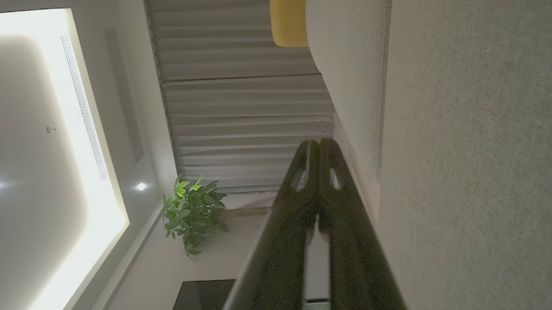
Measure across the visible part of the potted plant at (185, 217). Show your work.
Real span ≈ 72.2 cm
Endpoints: (165, 235), (217, 190)
Apparent span = √((217 − 165)² + (235 − 190)²) = 69 px
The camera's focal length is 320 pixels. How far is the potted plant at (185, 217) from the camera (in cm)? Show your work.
Depth = focal length × real span ÷ apparent span = 320 × 72.2 ÷ 69 = 334.8 cm
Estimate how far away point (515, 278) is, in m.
0.164
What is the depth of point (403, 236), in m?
0.326
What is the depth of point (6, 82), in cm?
202.8
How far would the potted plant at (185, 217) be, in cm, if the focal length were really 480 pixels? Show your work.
Depth = focal length × real span ÷ apparent span = 480 × 72.2 ÷ 69 = 502.3 cm
